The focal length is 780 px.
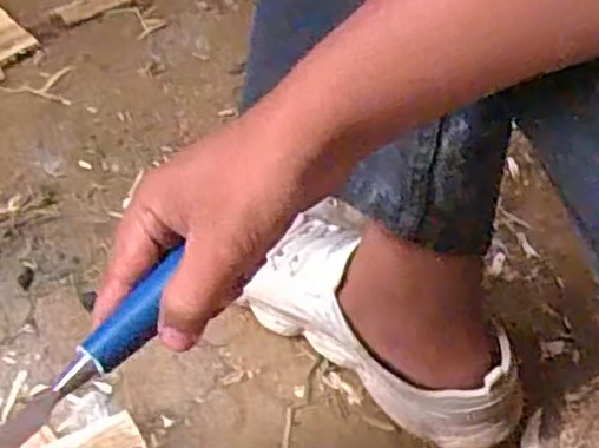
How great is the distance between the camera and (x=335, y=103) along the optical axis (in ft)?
1.118

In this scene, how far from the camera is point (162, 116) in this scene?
741 mm

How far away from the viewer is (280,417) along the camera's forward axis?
59.9 centimetres

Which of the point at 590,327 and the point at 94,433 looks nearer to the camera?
the point at 94,433

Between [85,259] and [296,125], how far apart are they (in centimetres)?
37.3

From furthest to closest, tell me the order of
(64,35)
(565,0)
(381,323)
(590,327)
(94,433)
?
1. (64,35)
2. (590,327)
3. (381,323)
4. (94,433)
5. (565,0)

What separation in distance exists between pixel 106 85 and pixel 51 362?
0.276m

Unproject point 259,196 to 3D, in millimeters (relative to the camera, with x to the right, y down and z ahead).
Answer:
(-18, -12, 350)

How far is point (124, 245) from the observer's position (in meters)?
0.376

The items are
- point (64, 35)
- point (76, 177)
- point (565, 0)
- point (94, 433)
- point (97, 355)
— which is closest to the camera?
point (565, 0)

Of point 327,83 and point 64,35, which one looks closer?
point 327,83

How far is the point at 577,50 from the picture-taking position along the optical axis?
0.335 metres

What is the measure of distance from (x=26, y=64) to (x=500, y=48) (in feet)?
1.844

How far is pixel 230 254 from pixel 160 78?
452 millimetres

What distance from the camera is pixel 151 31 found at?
796 millimetres

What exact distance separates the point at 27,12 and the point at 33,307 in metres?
0.322

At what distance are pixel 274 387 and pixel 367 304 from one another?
125 millimetres

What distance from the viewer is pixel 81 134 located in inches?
28.51

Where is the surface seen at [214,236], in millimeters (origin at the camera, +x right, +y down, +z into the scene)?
(-38, 6, 348)

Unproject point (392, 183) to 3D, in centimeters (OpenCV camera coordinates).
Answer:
(5.7, -2.5, 48.4)

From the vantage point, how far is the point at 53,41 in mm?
781

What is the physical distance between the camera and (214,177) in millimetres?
357

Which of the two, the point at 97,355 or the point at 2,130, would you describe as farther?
the point at 2,130
